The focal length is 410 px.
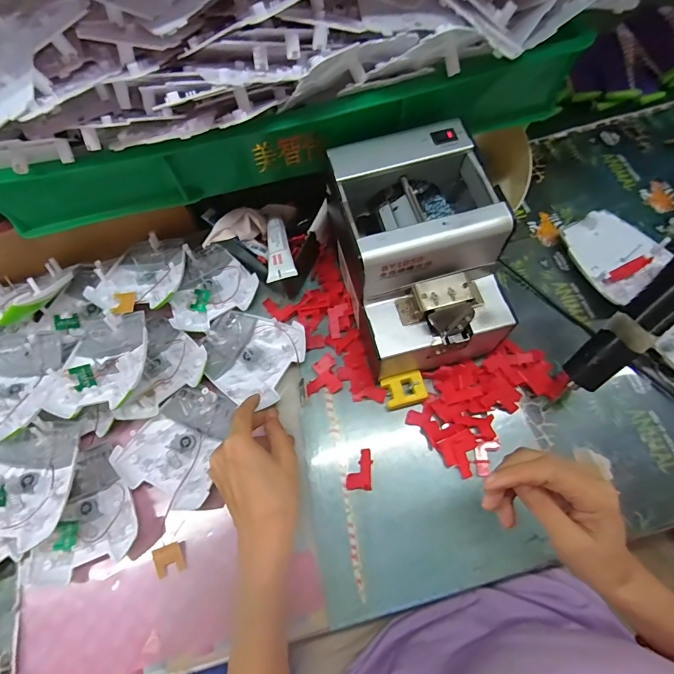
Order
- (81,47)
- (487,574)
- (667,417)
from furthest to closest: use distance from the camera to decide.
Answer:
(667,417) > (487,574) > (81,47)

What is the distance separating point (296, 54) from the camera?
0.29m

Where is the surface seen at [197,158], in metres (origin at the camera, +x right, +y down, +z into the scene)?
(-0.128, -0.163, 0.365)

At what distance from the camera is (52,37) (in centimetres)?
26.2

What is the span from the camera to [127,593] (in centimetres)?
35.6

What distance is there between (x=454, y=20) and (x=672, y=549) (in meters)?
1.20

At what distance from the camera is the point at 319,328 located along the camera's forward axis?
43.7 cm

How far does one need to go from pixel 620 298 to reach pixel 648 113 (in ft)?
0.96

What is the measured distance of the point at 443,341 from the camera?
0.35 metres

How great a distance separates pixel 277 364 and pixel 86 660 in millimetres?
297

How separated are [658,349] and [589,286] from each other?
8.6 cm

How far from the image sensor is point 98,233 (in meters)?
0.48

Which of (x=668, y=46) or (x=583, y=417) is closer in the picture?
(x=583, y=417)

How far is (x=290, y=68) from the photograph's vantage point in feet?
0.97

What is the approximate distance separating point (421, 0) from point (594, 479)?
36.8 centimetres

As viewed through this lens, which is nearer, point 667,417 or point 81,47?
point 81,47

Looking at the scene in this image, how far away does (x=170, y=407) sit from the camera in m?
0.41

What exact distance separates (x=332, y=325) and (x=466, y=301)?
149mm

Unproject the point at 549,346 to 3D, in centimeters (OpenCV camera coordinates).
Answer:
(22.2, 1.0, 43.2)

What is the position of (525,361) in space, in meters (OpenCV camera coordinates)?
(0.185, 0.024, 0.404)

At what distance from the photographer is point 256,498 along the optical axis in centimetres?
30.5

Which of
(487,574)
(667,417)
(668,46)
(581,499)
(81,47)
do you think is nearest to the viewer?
(581,499)

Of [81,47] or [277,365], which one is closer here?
[81,47]
